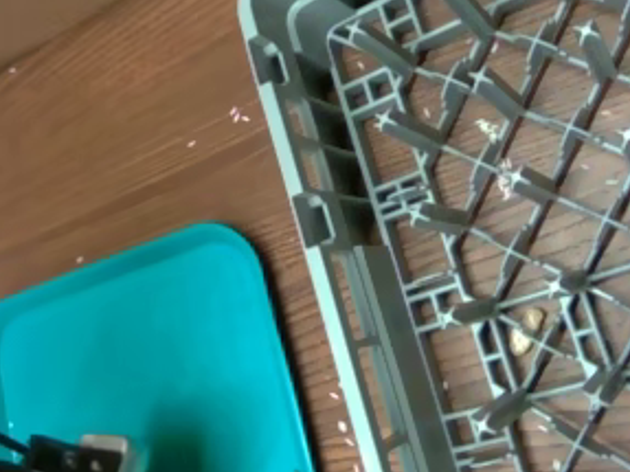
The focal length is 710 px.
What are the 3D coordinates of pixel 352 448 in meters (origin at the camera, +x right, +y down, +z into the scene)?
(0.024, 0.137, 0.468)

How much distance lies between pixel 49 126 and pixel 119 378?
0.760ft

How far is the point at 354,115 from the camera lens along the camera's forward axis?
46.2 cm

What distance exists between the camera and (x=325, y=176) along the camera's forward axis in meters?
0.411

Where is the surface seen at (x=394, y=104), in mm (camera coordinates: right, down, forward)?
(51, -85, 453)

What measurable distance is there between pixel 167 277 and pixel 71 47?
233 mm

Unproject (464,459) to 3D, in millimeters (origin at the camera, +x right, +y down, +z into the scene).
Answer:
(87, 130, 421)

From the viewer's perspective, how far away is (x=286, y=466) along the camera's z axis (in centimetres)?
48.6

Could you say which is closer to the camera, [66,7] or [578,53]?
[578,53]

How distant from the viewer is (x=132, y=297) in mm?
561

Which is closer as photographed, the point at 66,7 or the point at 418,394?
the point at 418,394

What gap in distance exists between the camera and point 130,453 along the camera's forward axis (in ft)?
1.475

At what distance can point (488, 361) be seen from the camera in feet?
1.367

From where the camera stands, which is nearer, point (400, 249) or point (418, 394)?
point (418, 394)

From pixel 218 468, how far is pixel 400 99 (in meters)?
0.286

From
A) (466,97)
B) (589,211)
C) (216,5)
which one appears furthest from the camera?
(216,5)

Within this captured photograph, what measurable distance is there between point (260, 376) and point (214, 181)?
0.147 m

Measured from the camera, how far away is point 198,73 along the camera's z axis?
547 mm

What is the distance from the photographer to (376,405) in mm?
383

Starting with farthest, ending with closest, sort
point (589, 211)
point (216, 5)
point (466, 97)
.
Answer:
point (216, 5) > point (466, 97) > point (589, 211)

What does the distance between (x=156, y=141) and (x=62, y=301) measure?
0.158m

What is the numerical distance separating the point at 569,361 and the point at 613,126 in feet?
0.440

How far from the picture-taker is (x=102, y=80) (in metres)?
0.596
